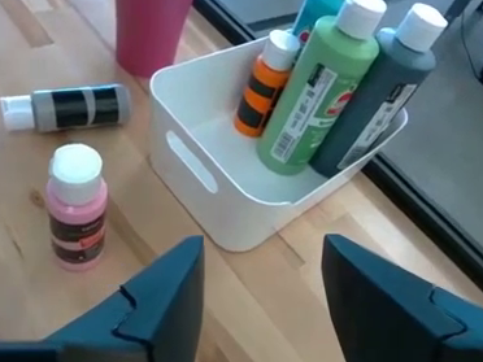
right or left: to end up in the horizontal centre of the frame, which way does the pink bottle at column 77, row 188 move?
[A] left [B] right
[B]
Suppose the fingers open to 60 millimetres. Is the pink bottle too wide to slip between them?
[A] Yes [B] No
[B]
